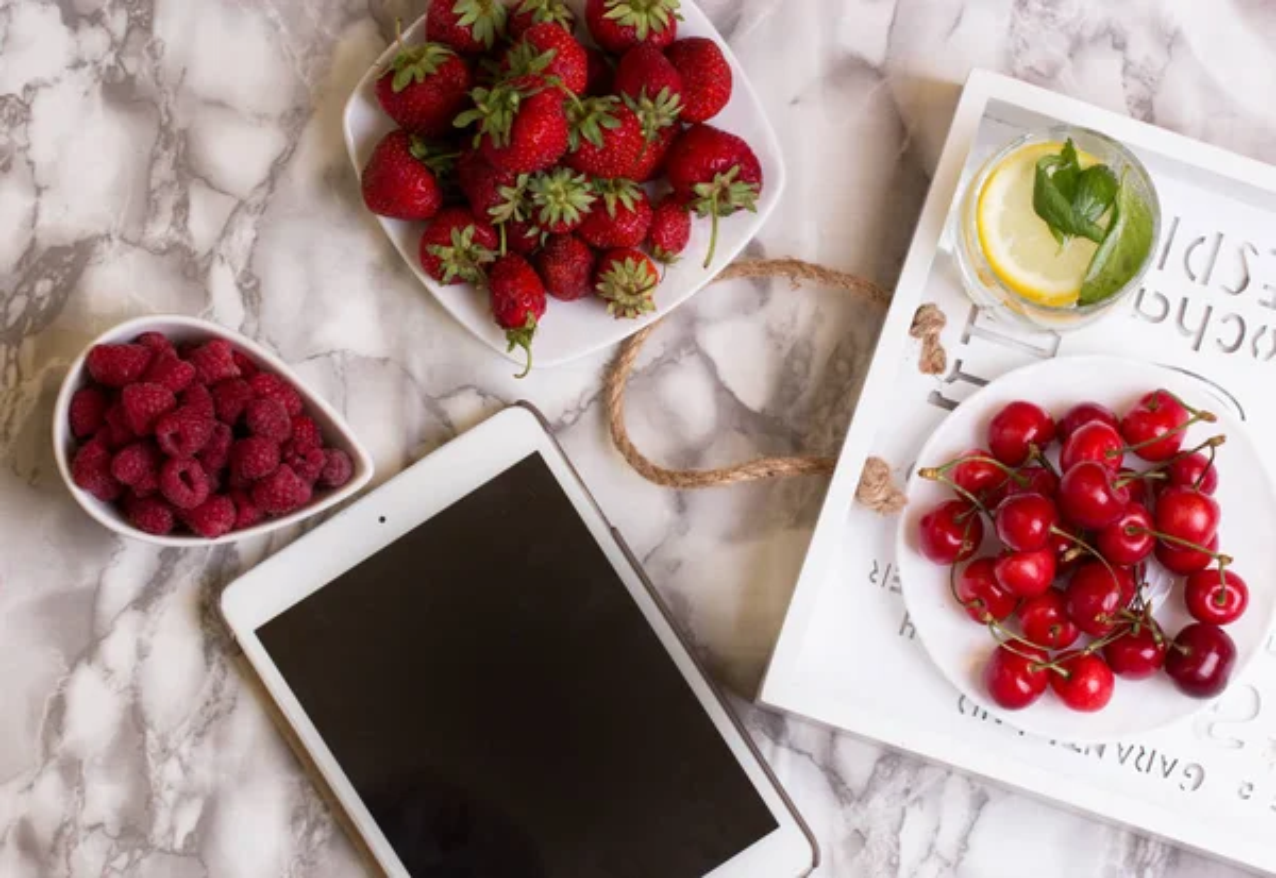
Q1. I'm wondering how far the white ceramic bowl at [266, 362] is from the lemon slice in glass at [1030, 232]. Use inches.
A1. ~10.8in

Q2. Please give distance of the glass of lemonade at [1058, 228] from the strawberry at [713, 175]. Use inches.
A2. ~4.8in

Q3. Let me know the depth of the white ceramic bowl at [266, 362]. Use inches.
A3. ~24.8in

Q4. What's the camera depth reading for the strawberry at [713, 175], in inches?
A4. ~24.7in

